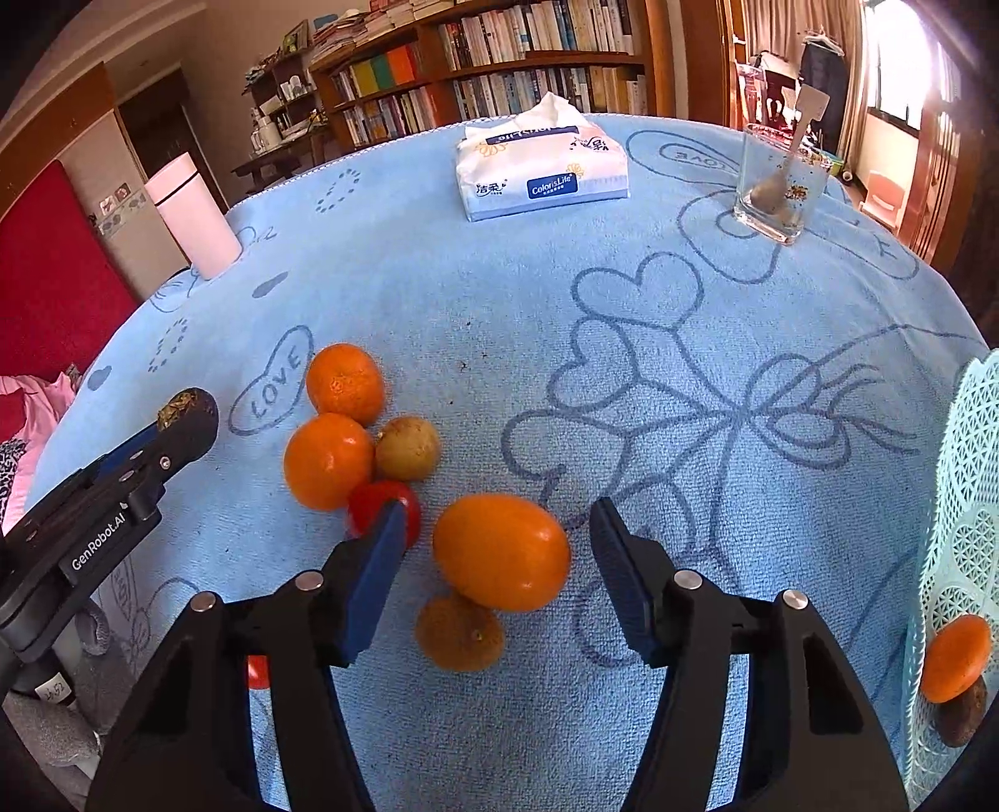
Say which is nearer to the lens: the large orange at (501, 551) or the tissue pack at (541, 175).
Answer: Should be the large orange.
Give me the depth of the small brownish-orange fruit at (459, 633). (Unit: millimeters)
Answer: 98 millimeters, roughly.
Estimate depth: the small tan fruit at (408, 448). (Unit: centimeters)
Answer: Maybe 13.7 centimeters.
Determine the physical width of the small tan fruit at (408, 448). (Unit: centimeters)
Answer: Just about 2.5 centimeters.
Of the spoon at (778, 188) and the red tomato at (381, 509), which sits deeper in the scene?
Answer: The spoon is the more distant one.
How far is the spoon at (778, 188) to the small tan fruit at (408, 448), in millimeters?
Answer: Best guess: 285 millimeters.
